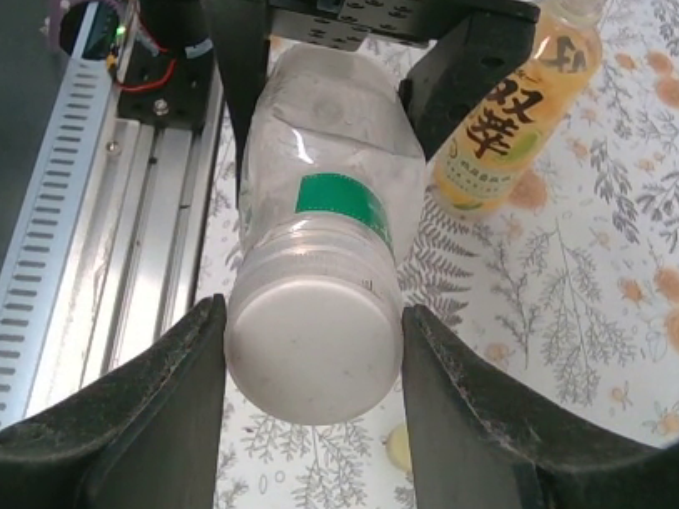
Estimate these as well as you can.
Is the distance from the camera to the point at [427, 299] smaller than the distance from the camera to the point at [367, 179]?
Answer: nope
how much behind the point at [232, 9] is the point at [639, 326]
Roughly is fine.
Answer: 308 mm
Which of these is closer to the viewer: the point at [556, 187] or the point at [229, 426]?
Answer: the point at [229, 426]
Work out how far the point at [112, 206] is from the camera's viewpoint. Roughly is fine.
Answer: 483 mm
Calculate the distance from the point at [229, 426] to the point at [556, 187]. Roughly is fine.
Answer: 336 mm
